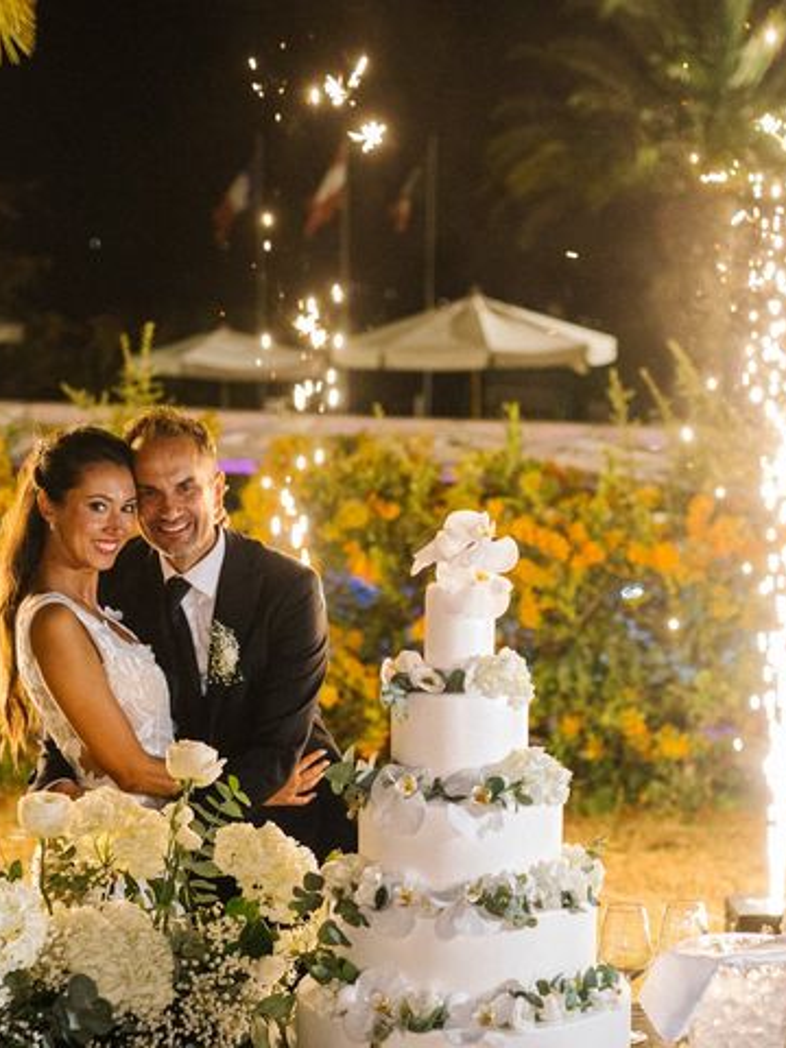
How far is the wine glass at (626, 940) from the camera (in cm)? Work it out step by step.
Opposite edges: (626, 900), (627, 978)
True span ≈ 16.4 cm
Span in the image = √((627 - 626)² + (978 - 900)²) = 78 px
Focal length ≈ 1950 px
Distance from the camera = focal length × true span / span in the image = 1950 × 16.4 / 78 = 410.0 cm
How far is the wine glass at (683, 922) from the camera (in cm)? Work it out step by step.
Opposite edges: (659, 927), (709, 927)
True span ≈ 10.7 cm
Span in the image = 709 - 659 = 50 px
Distance from the camera = focal length × true span / span in the image = 1950 × 10.7 / 50 = 417.3 cm
